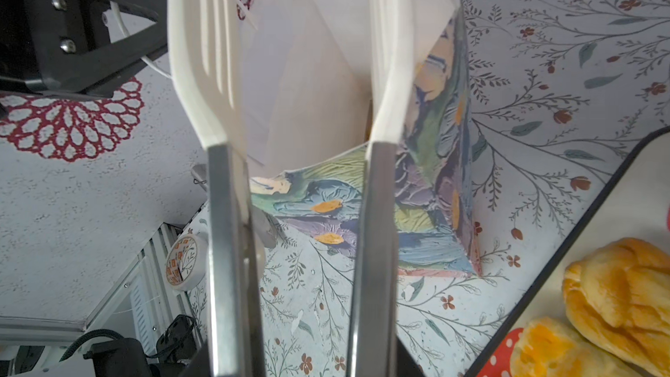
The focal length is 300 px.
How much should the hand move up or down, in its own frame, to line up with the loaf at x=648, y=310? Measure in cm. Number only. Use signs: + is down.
9.3
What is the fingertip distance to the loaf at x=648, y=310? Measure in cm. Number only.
27.5
